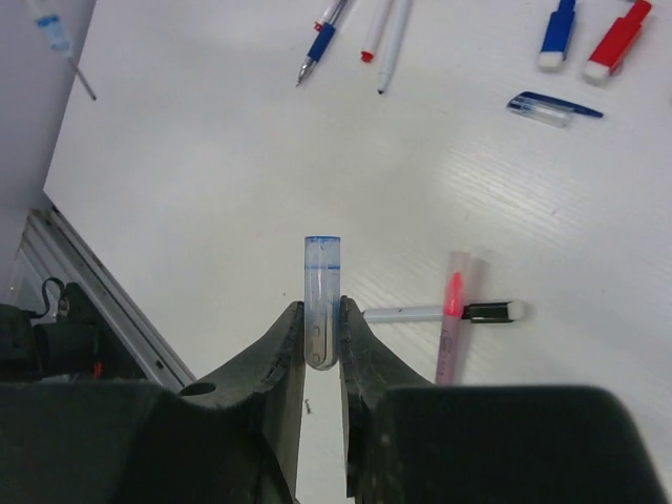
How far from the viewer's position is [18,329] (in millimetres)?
421

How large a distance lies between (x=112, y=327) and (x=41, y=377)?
8.4 centimetres

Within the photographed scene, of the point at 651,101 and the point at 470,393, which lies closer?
the point at 470,393

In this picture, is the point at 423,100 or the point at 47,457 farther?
the point at 423,100

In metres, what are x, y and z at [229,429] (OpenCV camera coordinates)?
(-0.012, 0.019, 0.046)

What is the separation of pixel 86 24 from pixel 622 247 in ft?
2.327

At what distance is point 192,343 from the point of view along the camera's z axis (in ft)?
1.344

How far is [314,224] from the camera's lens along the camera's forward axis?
332 mm

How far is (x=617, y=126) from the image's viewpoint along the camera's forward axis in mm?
219

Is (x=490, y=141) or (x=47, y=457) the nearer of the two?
(x=47, y=457)

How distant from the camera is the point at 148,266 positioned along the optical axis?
0.459 m

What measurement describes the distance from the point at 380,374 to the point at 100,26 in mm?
673

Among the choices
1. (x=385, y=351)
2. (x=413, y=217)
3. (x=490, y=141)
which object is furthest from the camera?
(x=413, y=217)

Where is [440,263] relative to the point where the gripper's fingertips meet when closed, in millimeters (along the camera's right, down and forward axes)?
(72, -14, 122)

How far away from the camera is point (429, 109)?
28.1 cm

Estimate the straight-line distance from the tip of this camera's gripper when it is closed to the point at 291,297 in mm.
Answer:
196

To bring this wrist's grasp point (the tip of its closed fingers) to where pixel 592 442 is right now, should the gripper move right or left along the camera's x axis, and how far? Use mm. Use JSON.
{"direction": "right", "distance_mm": 24}

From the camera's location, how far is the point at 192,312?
1.353 ft

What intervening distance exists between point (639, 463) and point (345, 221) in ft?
0.946

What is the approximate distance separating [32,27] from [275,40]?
0.414m

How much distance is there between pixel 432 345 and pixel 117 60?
1.742ft

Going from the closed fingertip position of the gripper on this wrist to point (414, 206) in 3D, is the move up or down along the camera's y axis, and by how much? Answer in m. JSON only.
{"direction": "up", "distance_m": 0.052}

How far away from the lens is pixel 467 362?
0.258m

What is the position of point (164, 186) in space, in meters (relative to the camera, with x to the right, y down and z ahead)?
(-0.190, -0.075, 0.452)

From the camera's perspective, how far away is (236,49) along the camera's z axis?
0.396 metres

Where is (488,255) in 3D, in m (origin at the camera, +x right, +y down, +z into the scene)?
(0.093, 0.001, 0.254)

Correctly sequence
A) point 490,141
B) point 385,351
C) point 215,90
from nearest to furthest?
point 385,351, point 490,141, point 215,90
